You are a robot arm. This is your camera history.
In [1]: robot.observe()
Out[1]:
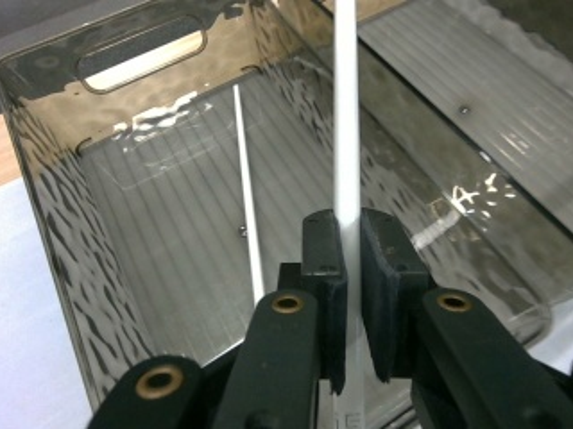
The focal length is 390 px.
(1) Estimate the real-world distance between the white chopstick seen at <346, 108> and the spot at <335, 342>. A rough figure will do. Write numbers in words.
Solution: Fifty-six millimetres.
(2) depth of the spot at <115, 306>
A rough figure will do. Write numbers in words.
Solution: One hundred ninety-nine millimetres.
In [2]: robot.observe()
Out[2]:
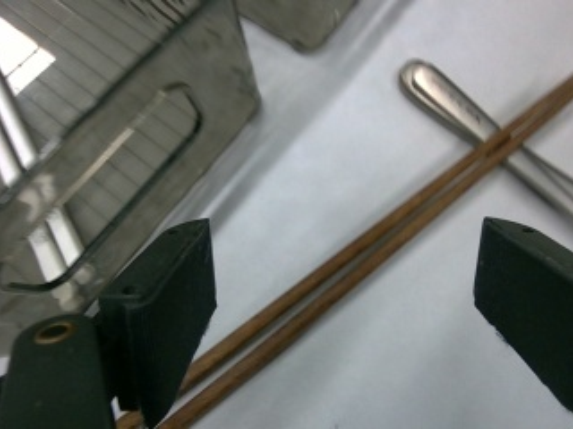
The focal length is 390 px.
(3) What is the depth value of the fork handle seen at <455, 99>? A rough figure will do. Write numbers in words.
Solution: One hundred seventy-four millimetres.
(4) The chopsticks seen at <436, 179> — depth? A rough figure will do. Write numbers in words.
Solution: One hundred sixty millimetres.
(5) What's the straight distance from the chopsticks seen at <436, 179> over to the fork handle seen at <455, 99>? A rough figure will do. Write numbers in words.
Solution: Forty-four millimetres.
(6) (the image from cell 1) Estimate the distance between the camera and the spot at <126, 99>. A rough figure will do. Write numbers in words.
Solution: Two hundred seventy-nine millimetres.
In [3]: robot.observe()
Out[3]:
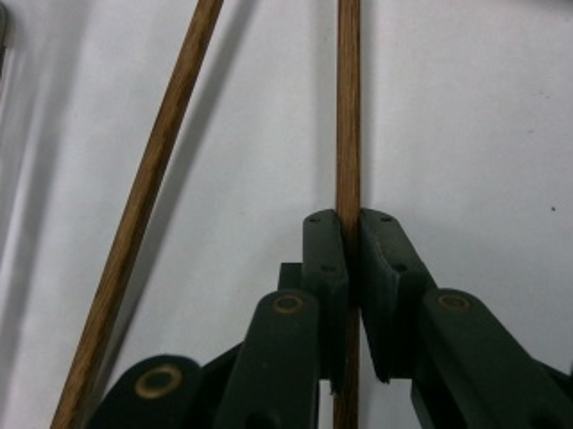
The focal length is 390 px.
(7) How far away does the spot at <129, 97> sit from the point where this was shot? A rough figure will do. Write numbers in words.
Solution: One hundred twenty-three millimetres.
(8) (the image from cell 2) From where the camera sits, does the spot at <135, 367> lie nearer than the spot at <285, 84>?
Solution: Yes.
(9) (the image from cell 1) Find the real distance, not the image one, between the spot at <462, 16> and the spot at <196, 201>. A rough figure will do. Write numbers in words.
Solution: Two hundred sixty-eight millimetres.
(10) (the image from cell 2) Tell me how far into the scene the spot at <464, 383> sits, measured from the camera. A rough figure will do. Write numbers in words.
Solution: One hundred fifty millimetres.
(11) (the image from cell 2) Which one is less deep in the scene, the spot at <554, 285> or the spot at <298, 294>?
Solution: The spot at <554, 285>.
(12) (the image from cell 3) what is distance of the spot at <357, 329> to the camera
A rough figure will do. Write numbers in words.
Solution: Ninety-three millimetres.
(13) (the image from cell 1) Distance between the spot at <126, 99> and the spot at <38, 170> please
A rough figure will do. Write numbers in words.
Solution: One hundred one millimetres.
